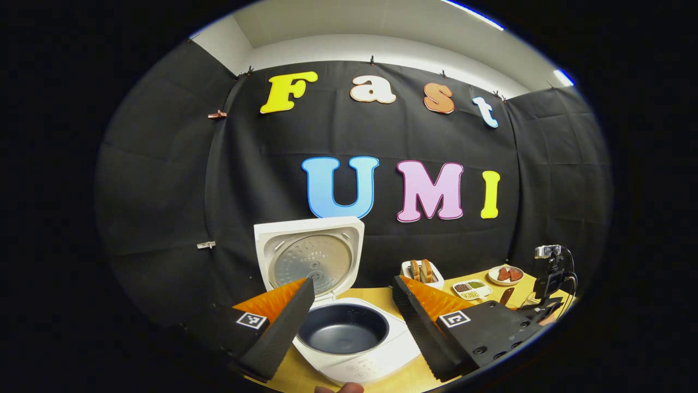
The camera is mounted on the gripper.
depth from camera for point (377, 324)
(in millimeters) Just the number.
312
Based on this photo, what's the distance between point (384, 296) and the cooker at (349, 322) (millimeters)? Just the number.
279
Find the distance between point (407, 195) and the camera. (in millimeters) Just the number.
733
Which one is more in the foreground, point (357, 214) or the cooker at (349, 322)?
cooker at (349, 322)
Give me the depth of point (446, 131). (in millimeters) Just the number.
729
